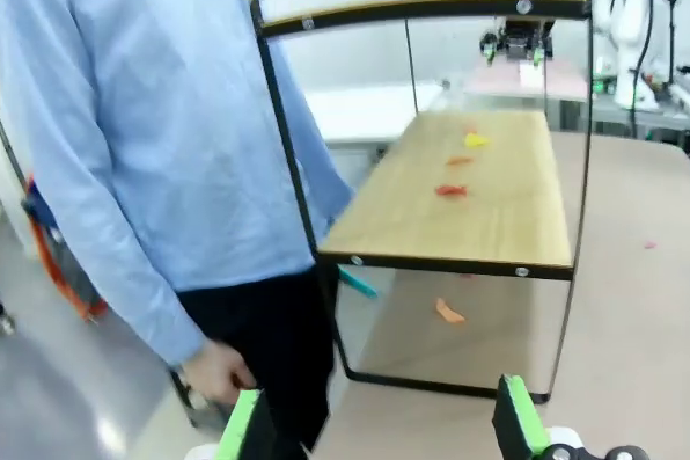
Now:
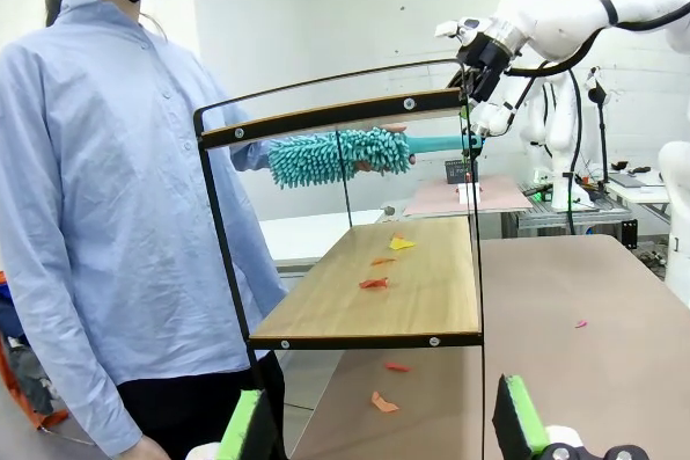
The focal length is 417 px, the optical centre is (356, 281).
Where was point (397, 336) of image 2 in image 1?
[483, 262]
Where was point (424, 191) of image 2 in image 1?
[482, 65]
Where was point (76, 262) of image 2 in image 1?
[119, 161]
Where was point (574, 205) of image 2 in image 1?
[638, 104]
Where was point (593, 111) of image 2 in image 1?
[663, 10]
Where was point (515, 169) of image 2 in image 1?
[575, 51]
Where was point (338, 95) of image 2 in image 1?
out of view
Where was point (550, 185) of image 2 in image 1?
[614, 78]
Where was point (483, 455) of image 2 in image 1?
[552, 382]
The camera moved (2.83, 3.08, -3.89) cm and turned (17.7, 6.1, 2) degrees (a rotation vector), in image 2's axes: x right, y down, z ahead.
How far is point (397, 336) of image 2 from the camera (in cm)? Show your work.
In image 1: (483, 262)
Lens distortion: small
Corrected for the turn = (483, 262) rotated by (-17.7, -6.1, -2) degrees = (440, 389)
Parallax in y = 389 - 336 = 53 px
Pixels from centre = 389 - 281 = 108 px
Depth = (focal length * move down - pixels from centre * move ahead) / parallax = (417 * 3.08 - 108 * (-3.89)) / 53 = (1284.36 - (-420.12)) / 53 = 1704.48 / 53 = 32.2 cm
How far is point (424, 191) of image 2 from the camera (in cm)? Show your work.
In image 1: (482, 65)
Lens distortion: too large to triangulate
Estimated depth ≈ 230.6 cm
